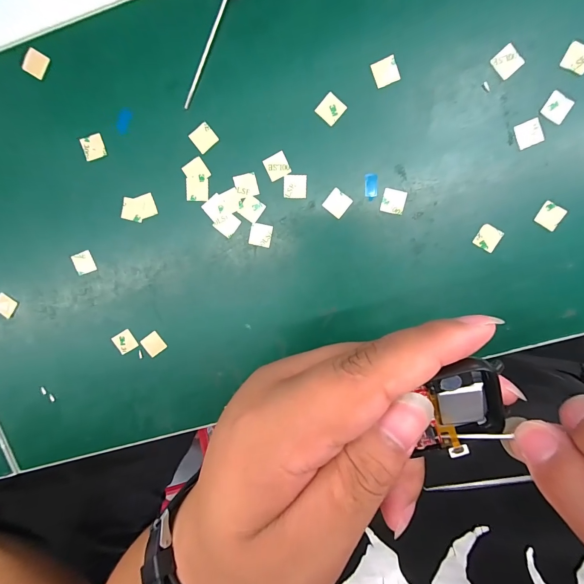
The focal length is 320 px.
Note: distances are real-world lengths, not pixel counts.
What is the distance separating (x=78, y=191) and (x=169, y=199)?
0.216 feet

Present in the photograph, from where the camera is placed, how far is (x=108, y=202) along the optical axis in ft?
0.750

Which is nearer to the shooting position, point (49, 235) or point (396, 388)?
point (396, 388)

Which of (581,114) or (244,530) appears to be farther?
(581,114)

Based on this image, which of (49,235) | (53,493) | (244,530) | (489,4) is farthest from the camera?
(53,493)

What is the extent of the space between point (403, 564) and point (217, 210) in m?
0.236

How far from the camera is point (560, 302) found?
8.79 inches

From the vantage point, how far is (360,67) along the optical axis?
206 mm

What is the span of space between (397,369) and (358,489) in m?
0.040

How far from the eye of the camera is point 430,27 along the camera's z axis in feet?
0.658

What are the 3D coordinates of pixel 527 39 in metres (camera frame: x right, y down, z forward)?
(0.146, -0.156, 0.198)

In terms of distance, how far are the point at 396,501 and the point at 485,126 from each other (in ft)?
0.732

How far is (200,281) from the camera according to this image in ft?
0.777

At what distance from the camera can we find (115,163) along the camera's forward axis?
8.88 inches

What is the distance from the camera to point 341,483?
0.100 meters

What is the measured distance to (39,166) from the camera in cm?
22.9

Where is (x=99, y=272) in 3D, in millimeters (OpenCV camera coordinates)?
(-144, -15, 239)

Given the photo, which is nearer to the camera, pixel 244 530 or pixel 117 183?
pixel 244 530

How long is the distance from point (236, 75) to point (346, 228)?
124 millimetres

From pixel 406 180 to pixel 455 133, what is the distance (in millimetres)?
41

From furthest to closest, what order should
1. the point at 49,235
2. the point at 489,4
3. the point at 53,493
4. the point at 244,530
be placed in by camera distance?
the point at 53,493
the point at 49,235
the point at 489,4
the point at 244,530

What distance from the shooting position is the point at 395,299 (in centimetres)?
22.6

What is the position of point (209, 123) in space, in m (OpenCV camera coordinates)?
(-0.056, -0.114, 0.217)
